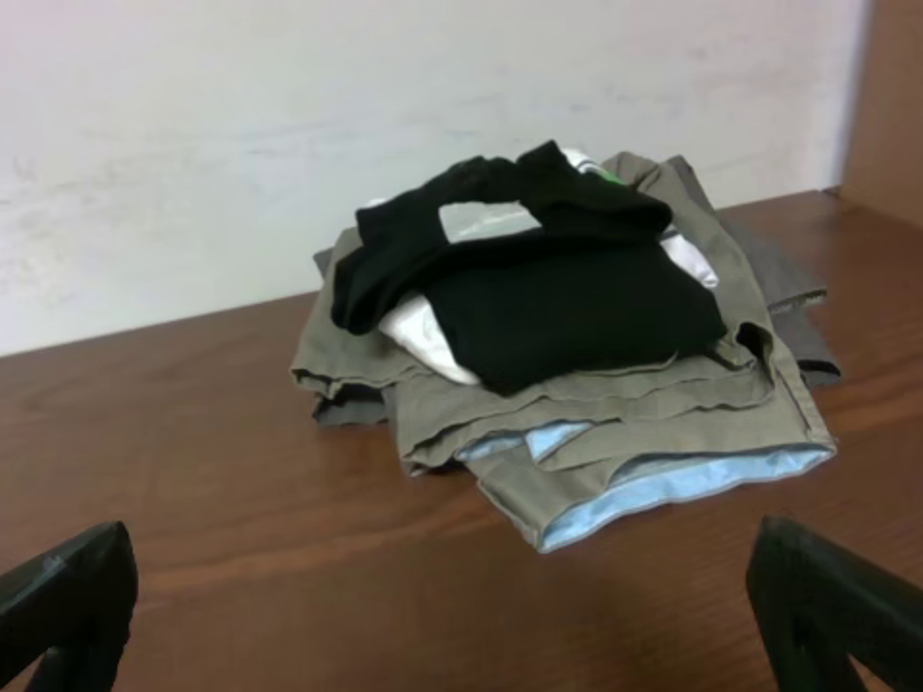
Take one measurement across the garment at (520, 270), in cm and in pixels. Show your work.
Physical span ≈ 20.0 cm
Opposite edges: (331, 312), (656, 241)
Apparent span = √((656 − 331)² + (312 − 241)²) = 333 px
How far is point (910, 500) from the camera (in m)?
0.303
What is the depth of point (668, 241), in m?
0.368
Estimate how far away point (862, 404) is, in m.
0.369
